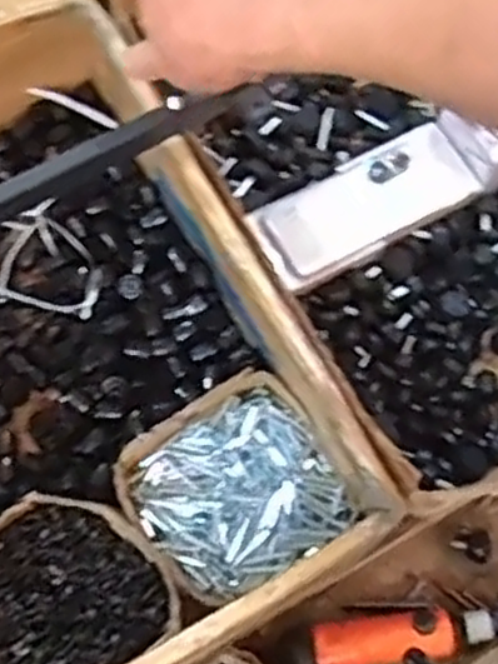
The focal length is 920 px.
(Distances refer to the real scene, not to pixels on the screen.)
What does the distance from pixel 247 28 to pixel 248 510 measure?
37.7 centimetres

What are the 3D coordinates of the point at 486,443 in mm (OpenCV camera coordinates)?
(203, 94, 792)

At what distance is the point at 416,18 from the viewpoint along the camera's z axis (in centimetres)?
44.5

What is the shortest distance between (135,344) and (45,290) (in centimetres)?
10.5

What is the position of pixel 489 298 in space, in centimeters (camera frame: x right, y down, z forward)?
(22.3, -3.2, 84.8)

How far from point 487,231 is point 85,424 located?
0.40 m

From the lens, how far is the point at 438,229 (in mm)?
834

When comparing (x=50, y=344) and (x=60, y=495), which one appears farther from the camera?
(x=50, y=344)

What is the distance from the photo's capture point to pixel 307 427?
748 mm

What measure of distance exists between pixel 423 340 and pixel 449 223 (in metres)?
0.11

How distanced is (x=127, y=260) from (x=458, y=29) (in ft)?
1.53

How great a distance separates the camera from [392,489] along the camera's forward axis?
0.64m

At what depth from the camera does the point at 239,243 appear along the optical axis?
2.285 feet

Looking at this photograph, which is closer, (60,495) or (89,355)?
(60,495)

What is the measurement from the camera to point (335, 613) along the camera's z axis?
31.20 inches

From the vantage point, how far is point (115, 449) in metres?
0.76

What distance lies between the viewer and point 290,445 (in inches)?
29.47

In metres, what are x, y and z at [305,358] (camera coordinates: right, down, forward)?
(0.042, 0.018, 0.674)

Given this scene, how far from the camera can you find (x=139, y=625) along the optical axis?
696mm

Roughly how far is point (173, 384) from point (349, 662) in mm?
269
